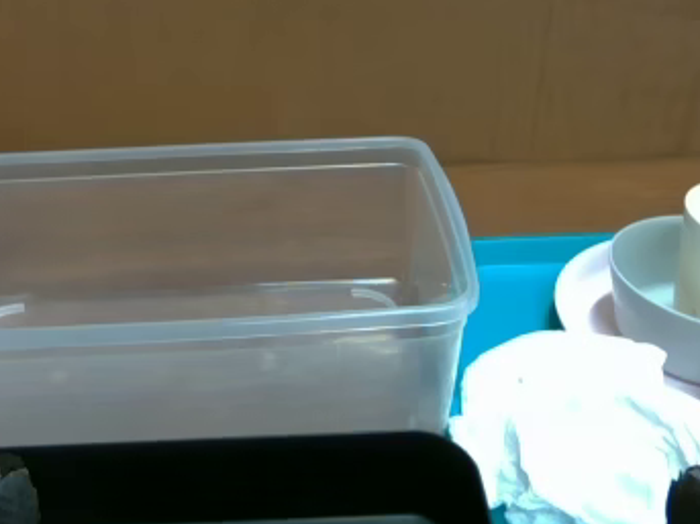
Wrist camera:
distance from fingertips to the tub at <111, 278>:
379 mm.
